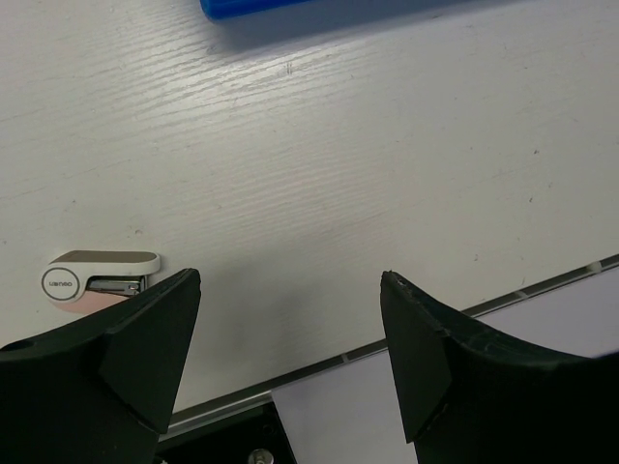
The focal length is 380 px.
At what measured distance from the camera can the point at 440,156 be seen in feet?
0.867

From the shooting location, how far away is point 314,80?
0.243 m

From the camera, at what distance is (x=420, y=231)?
0.274 m

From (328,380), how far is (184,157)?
7.46 inches

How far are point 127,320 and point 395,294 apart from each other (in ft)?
0.262

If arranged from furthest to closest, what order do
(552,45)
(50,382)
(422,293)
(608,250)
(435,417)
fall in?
(608,250) → (552,45) → (422,293) → (435,417) → (50,382)

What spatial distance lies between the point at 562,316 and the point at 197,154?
30.5 centimetres

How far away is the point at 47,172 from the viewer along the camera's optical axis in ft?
0.761

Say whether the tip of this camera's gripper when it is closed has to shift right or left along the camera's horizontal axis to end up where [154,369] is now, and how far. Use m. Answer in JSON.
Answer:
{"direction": "left", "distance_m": 0.036}

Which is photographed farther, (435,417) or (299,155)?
(299,155)

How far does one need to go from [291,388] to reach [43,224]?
0.661 feet

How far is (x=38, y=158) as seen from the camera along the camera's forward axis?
0.753 feet

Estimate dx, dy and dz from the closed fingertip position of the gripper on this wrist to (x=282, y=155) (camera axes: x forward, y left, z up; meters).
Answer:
(0.100, 0.007, 0.070)

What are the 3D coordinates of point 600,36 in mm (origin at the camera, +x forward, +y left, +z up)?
(263, -208, 139)

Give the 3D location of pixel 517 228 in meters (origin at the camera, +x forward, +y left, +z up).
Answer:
(0.284, -0.163, 0.005)

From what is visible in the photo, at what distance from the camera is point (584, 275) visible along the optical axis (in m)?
0.301

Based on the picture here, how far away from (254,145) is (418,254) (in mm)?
140

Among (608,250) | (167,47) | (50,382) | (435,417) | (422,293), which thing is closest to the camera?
(50,382)

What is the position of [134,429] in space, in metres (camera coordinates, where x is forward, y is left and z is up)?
(0.095, 0.042, -0.049)

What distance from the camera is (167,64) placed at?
0.229m

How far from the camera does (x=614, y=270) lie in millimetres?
300

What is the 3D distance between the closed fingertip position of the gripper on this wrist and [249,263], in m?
0.116

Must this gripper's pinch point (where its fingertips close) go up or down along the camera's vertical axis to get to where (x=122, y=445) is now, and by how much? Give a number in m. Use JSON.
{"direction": "down", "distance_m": 0.033}

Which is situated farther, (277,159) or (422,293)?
(277,159)

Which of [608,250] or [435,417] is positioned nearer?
[435,417]

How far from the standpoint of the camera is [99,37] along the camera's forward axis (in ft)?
0.725

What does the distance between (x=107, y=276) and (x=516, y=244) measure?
0.944ft
